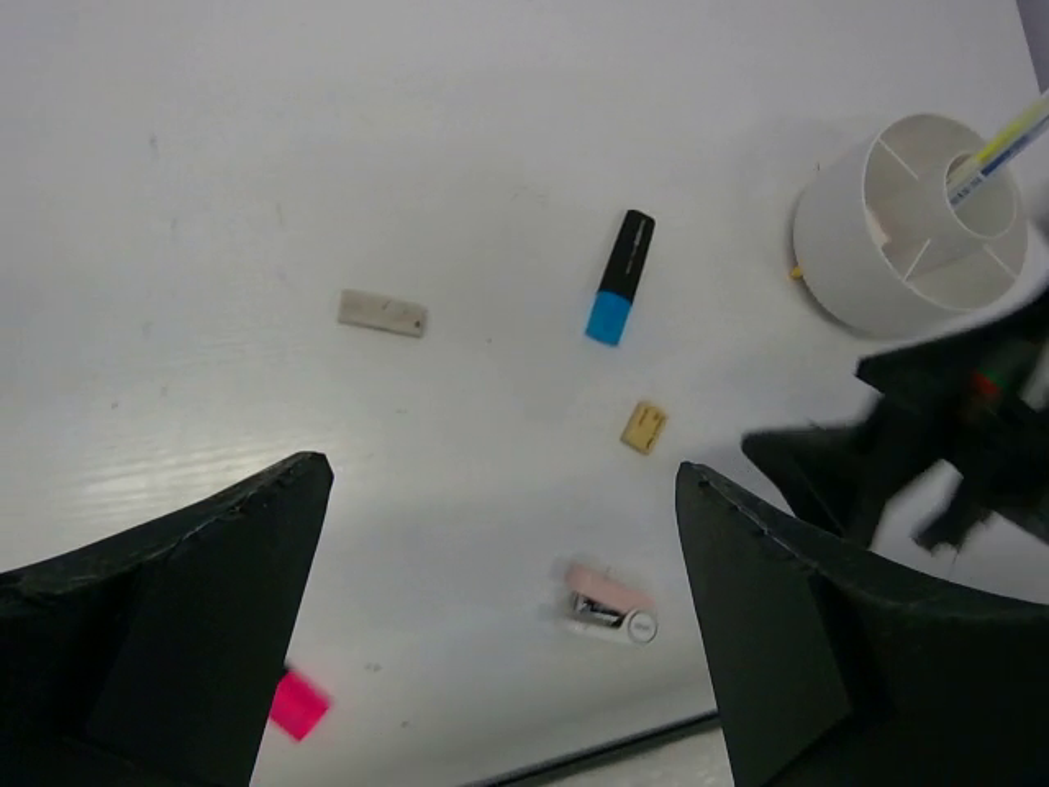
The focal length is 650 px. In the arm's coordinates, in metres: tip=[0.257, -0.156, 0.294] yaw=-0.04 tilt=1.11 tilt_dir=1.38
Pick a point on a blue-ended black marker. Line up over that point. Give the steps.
Blue-ended black marker: at (620, 279)
Going straight down, the gripper lands at: (391, 508)
Gap right in the image ≈ 0.152 m
Gap up in the image ≈ 0.164 m
Image right, in the arm's axes = (cos(yaw), sin(yaw)) = (cos(-0.04), sin(-0.04)) = (0.999, -0.040)
Image up, in the arm's axes = (-sin(yaw), cos(yaw)) = (0.040, 0.999)
Move = gap right × image right + gap up × image up = 0.152 × (0.999, -0.040) + 0.164 × (0.040, 0.999) = (0.158, 0.158) m
New position = tip + move = (0.257, -0.156) + (0.158, 0.158) = (0.415, 0.002) m
Length of the move = √(0.158² + 0.158²) = 0.223 m
Lined up before moving (within 0.02 m)? 0.223 ≥ 0.02, so no
